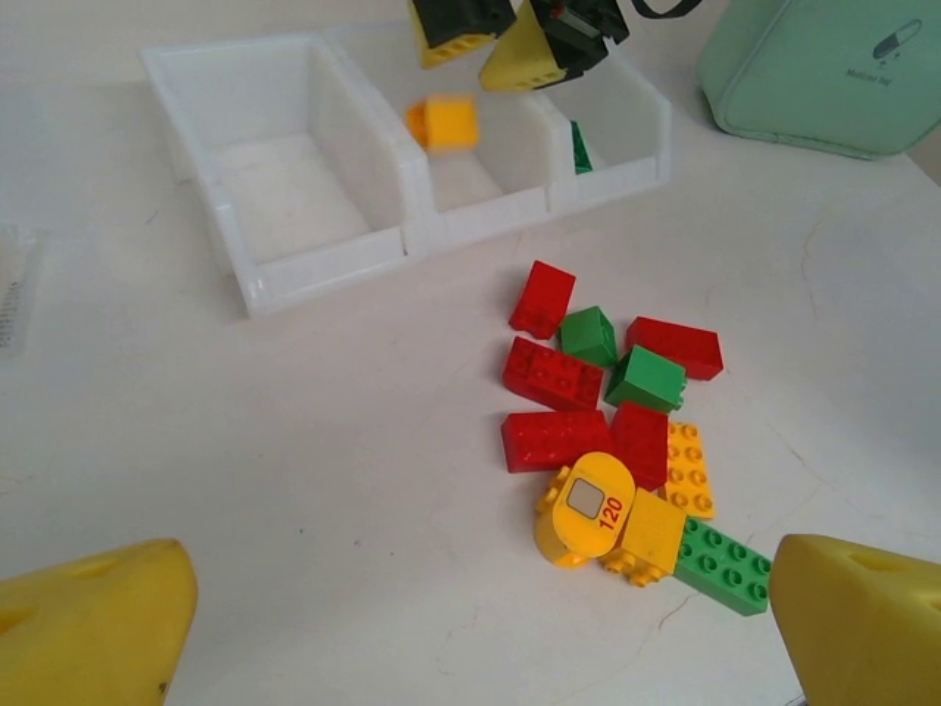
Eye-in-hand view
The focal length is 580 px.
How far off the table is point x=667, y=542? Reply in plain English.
Measured up from the table, point x=667, y=542 is at 0.03 metres.
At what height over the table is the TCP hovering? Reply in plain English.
To bring its tips level with the table, the hand must descend 0.23 metres.
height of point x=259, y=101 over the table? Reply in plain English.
Point x=259, y=101 is 0.04 metres above the table.
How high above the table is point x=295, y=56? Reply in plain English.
Point x=295, y=56 is 0.07 metres above the table.
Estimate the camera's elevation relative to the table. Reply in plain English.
The lens's height over the table is 0.32 metres.
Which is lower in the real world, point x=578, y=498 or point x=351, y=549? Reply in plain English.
The one that's lower is point x=351, y=549.
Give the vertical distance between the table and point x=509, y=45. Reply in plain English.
Relative to the table, the height of point x=509, y=45 is 0.12 metres.
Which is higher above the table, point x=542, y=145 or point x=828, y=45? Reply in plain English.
The one that's higher is point x=828, y=45.
